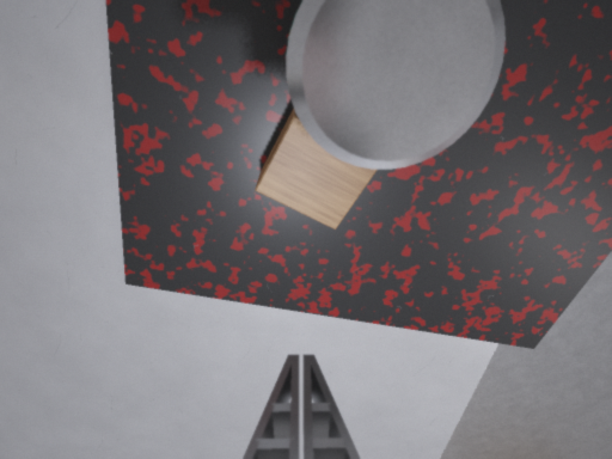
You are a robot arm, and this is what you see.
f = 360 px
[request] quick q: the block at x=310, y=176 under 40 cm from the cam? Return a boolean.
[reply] True
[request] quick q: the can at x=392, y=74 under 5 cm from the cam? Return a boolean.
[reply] False
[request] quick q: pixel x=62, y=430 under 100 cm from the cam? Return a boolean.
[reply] True
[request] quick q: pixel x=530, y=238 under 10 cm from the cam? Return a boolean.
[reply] False
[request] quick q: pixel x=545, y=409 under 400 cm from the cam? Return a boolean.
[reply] True
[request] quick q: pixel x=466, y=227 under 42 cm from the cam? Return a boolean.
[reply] True
